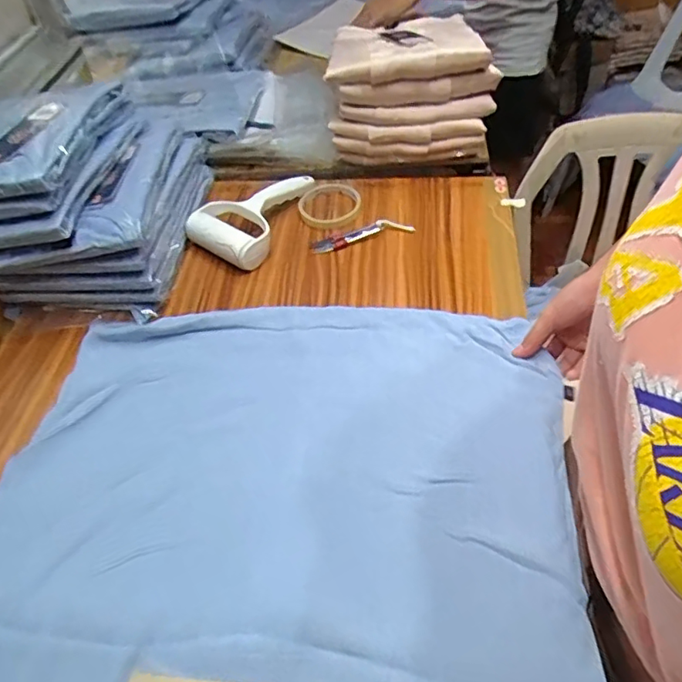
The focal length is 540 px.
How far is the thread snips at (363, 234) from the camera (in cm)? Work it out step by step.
Edges: (311, 249), (411, 226)
Physical size ≈ 13.4 cm
Size in the image = √((411 − 311)² + (249 − 226)²) = 103 px
Depth = focal length × physical size / size in the image = 540 × 13.4 / 103 = 70.3 cm
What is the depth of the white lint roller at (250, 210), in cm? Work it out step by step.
Edges: (309, 176), (245, 271)
Physical size ≈ 15.6 cm
Size in the image = √((309 − 245)² + (271 − 176)²) = 115 px
Depth = focal length × physical size / size in the image = 540 × 15.6 / 115 = 73.3 cm
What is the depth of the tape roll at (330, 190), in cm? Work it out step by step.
Edges: (297, 204), (361, 204)
Physical size ≈ 8.8 cm
Size in the image = 361 − 297 = 64 px
Depth = focal length × physical size / size in the image = 540 × 8.8 / 64 = 74.2 cm
